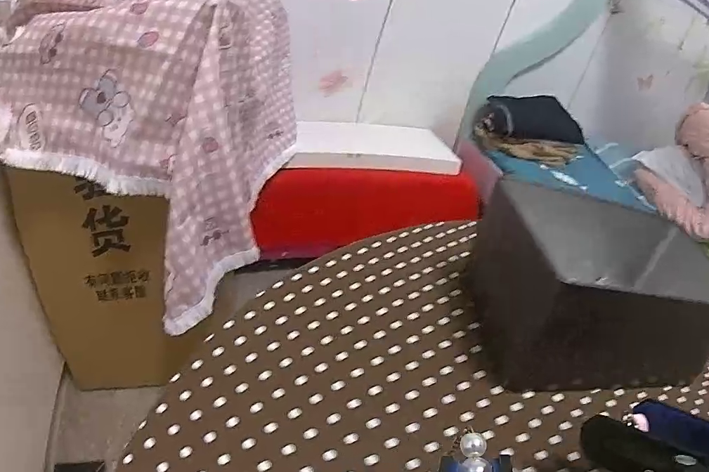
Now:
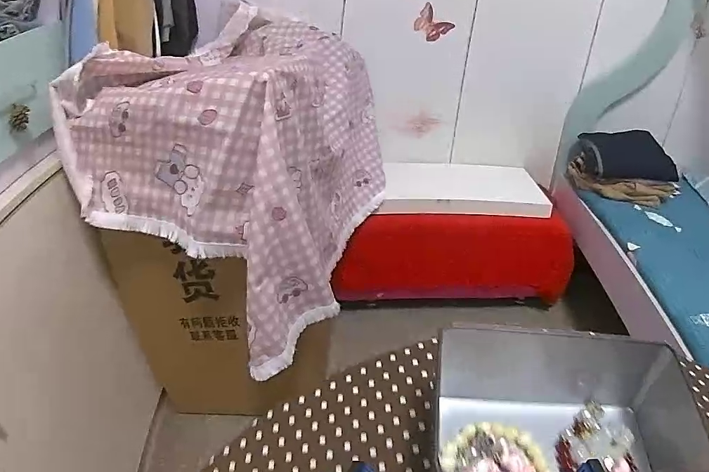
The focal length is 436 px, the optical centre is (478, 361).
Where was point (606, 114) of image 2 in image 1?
[514, 80]
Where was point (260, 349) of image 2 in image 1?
[178, 297]
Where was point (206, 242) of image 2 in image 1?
[129, 176]
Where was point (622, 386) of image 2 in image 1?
[630, 261]
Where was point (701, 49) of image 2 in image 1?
[614, 25]
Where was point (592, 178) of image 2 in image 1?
[500, 137]
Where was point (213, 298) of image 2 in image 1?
[123, 249]
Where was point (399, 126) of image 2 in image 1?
[311, 83]
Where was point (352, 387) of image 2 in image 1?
[368, 256]
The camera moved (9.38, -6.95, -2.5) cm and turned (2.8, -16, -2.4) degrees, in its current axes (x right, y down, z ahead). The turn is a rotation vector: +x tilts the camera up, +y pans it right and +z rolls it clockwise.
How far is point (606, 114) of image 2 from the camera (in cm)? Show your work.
In image 1: (514, 80)
Lens distortion: too large to triangulate
Depth by eye ≈ 132.7 cm
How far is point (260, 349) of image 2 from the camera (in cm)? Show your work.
In image 1: (178, 297)
Lens distortion: too large to triangulate
Depth by eye ≈ 73.6 cm
